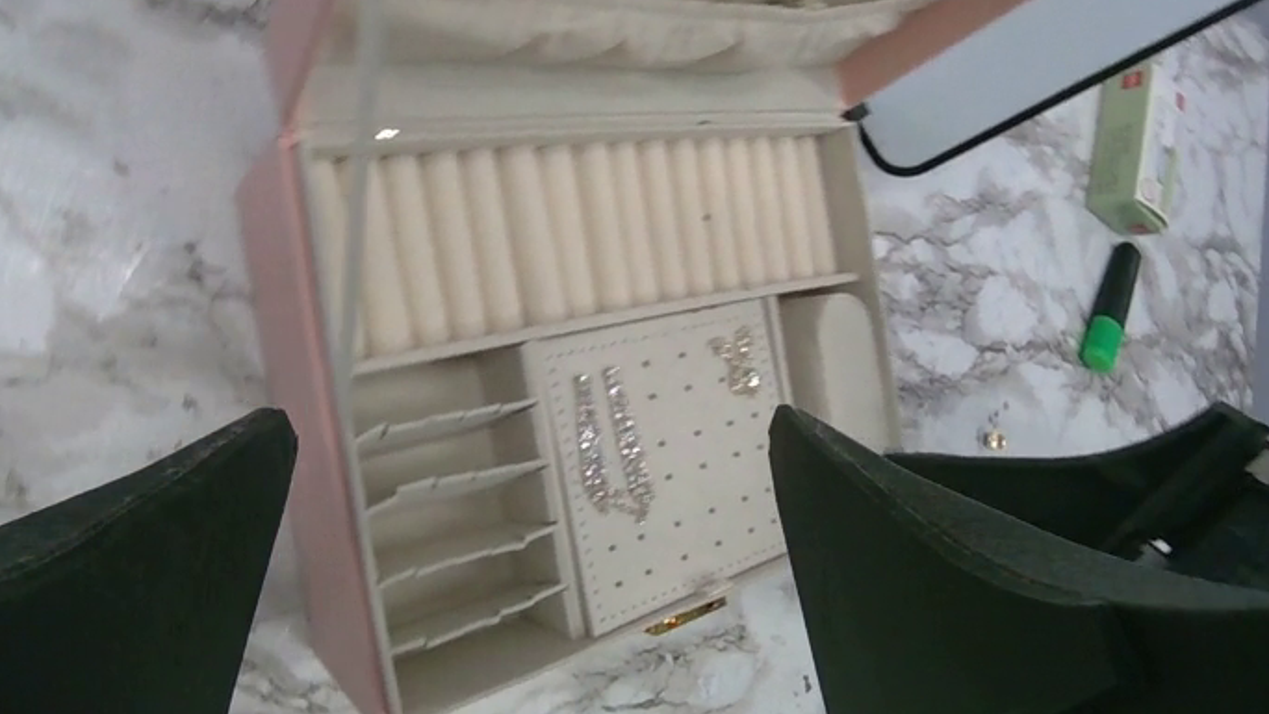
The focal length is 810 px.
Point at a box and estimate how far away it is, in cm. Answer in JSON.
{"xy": [1136, 151], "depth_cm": 56.1}
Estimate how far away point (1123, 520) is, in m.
0.269
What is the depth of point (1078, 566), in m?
0.076
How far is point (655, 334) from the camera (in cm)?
28.0
